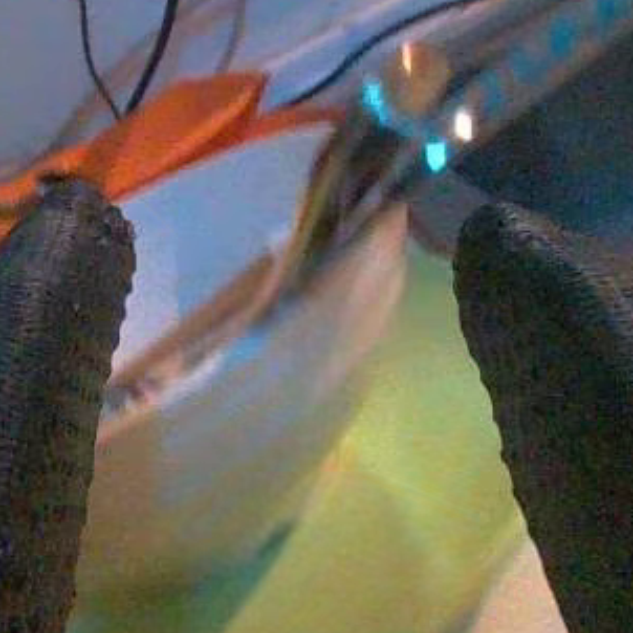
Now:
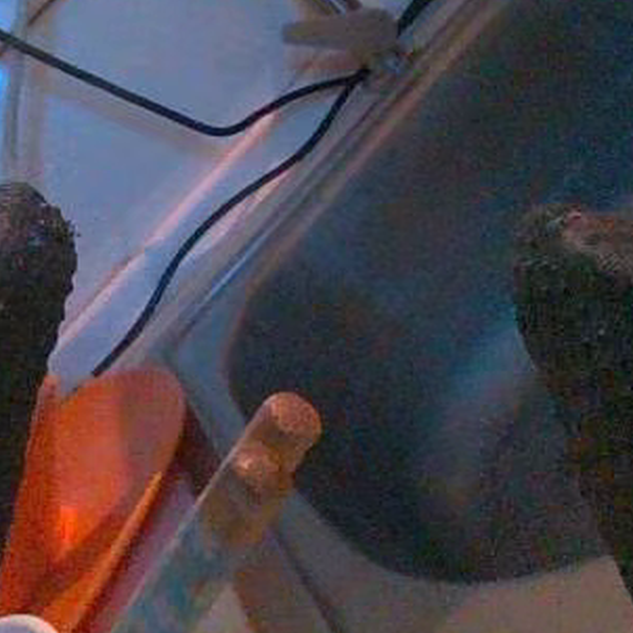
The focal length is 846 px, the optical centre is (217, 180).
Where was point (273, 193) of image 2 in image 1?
[482, 12]
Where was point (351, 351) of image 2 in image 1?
[519, 163]
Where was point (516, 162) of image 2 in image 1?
out of view
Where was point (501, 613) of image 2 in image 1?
out of view
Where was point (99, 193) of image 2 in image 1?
out of view
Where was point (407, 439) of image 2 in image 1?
hidden
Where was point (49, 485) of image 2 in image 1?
hidden
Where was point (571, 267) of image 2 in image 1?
on the gripper
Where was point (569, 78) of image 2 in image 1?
out of view
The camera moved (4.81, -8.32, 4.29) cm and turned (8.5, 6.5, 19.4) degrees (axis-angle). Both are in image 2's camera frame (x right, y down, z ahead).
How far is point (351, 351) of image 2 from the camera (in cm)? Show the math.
In image 1: (519, 163)
Lens distortion: small
With the camera's turn undone = (519, 163) rotated by (-8.5, -6.5, -19.4) degrees = (415, 205)
Parallax in y = 205 - 351 = -146 px
Pixels from centre = 205 - 180 = 25 px
Depth = (focal length * move down - pixels from centre * move ahead) / parallax = (846 * (-8.32) - 25 * 4.29) / (-146) = (-7038.72 - 107.25) / (-146) = -7145.97 / (-146) = 48.9 cm
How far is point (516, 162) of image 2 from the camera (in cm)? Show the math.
In image 1: out of view, so can't triangulate
Estimated depth ~ 51.4 cm
